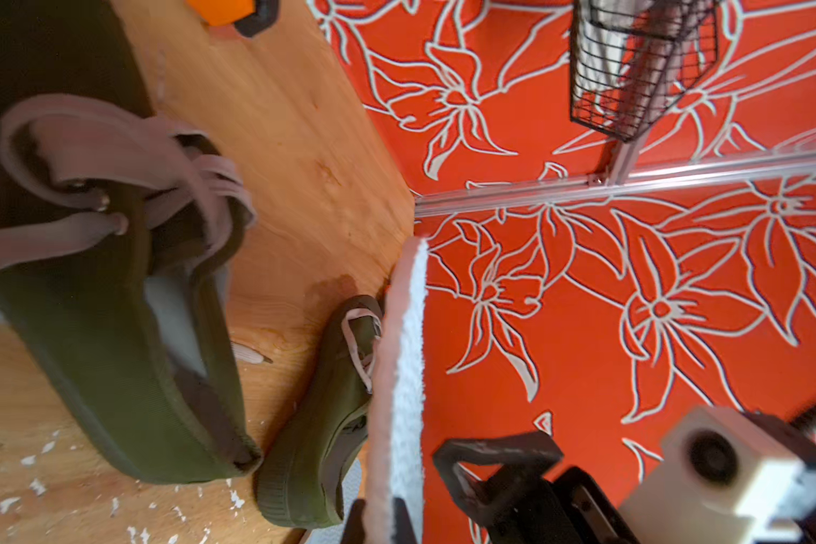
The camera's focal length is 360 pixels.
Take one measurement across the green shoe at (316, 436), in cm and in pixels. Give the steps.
Physical span ~ 23.4 cm
Endpoints: (290, 526), (359, 296)
Span in the image = sqrt((359 - 290)**2 + (526 - 296)**2) = 240 px
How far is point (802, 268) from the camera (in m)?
0.59
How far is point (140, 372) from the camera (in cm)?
16.2
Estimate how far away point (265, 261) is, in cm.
32.5
